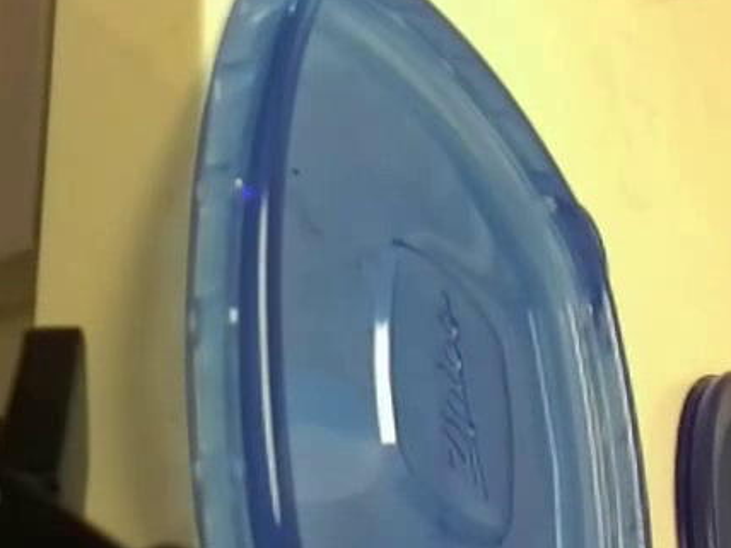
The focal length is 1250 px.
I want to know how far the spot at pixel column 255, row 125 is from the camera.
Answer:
approximately 21.2 centimeters
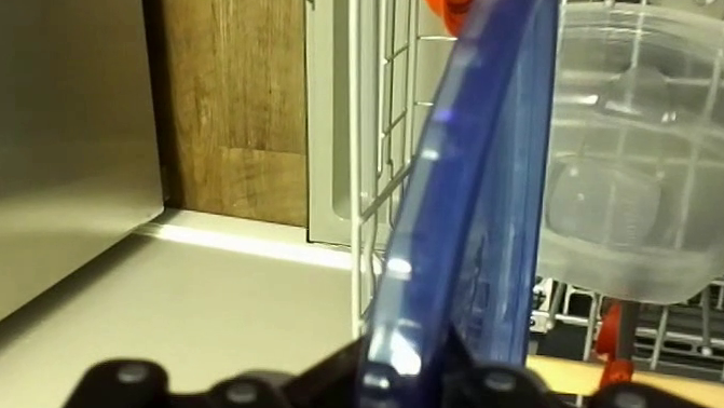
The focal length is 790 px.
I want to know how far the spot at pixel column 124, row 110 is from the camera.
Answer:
approximately 106.0 centimeters
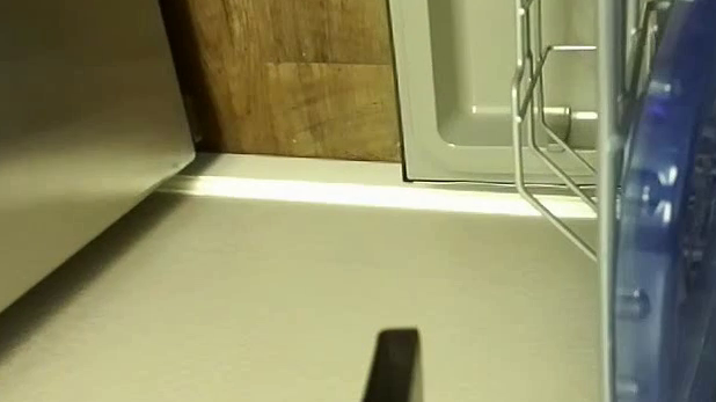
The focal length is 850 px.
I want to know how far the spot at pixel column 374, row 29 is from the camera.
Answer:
approximately 94.5 centimeters
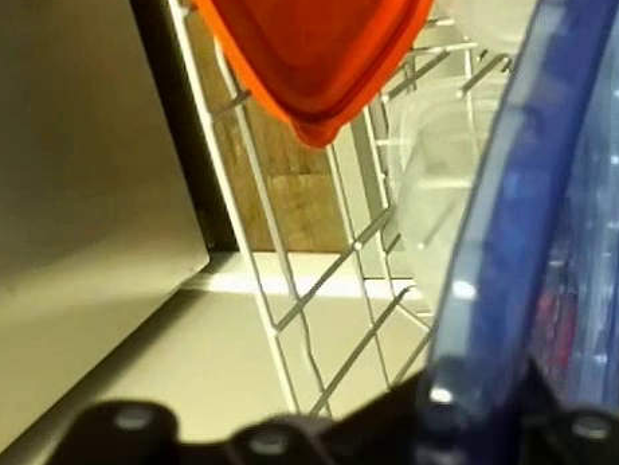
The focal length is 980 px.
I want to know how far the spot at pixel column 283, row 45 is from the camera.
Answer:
approximately 46.1 centimeters
